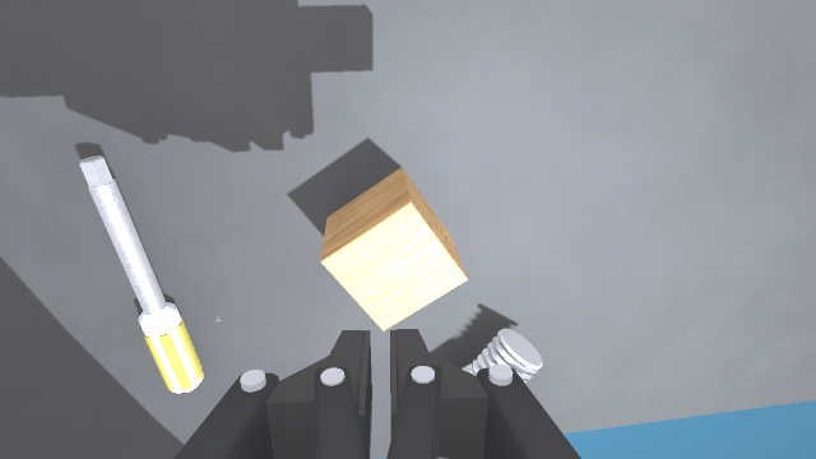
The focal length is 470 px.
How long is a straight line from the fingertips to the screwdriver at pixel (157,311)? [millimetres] 143
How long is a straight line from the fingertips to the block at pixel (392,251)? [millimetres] 67
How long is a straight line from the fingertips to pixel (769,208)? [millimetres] 223
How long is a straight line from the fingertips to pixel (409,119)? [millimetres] 114
